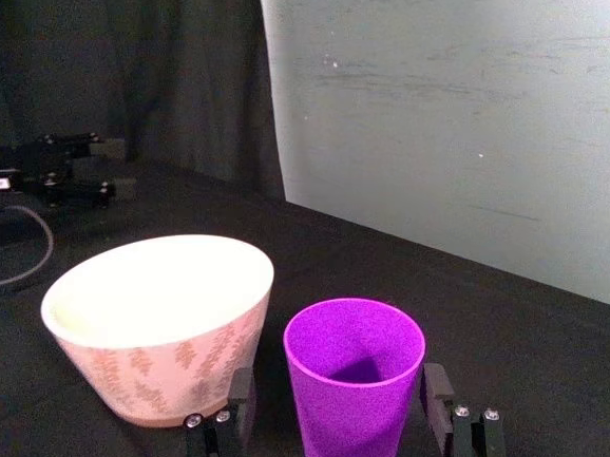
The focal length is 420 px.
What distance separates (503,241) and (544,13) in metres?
0.35

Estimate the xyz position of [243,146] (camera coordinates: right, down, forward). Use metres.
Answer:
(-0.138, -0.185, 0.932)

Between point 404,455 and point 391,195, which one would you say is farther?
point 391,195

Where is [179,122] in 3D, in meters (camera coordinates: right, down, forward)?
(-0.273, -0.231, 0.907)

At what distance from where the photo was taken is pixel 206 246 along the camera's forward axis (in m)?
0.31

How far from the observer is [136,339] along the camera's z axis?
30.0cm

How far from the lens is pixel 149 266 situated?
0.31 meters

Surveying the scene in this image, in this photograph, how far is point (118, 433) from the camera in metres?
0.24

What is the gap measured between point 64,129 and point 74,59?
128mm

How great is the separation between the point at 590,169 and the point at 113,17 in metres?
0.85

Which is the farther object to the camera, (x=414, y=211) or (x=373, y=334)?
(x=414, y=211)

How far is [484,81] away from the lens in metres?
0.64

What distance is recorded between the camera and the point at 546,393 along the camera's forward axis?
10.62 inches

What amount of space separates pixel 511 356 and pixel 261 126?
707 mm

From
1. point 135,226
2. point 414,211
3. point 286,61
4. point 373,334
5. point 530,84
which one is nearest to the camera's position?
point 373,334

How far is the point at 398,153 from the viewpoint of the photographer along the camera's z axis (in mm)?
792

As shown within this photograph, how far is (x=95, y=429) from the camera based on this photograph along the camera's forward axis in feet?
0.81

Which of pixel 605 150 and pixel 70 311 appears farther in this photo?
pixel 605 150

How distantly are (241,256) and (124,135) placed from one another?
0.68 meters

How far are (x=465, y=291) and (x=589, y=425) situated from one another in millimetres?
145

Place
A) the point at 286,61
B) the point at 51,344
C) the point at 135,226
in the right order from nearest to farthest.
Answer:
the point at 51,344 → the point at 135,226 → the point at 286,61

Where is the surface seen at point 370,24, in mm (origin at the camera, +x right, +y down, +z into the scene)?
(120, -372, 752)

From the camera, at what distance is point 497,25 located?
1.989ft
